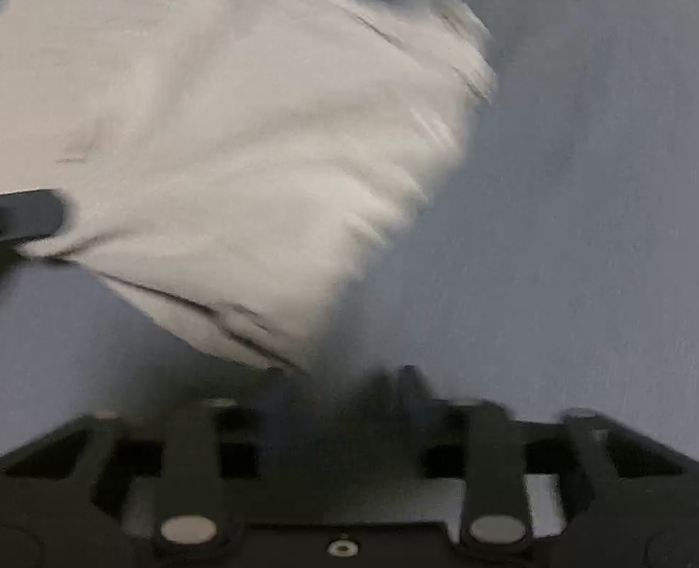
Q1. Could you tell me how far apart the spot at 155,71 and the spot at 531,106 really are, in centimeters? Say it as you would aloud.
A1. Nineteen centimetres

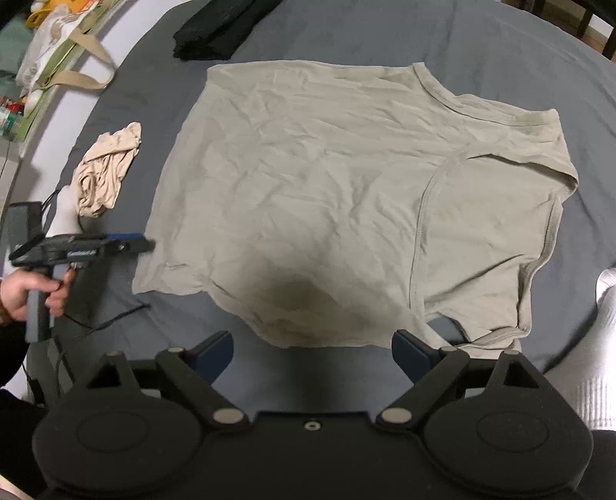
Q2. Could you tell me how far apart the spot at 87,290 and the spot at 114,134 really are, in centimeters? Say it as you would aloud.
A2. Twenty-seven centimetres

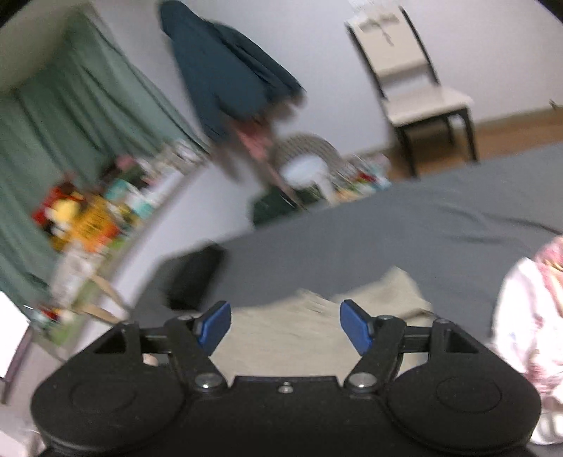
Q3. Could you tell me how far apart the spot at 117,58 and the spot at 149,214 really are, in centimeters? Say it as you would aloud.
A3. Ninety-six centimetres

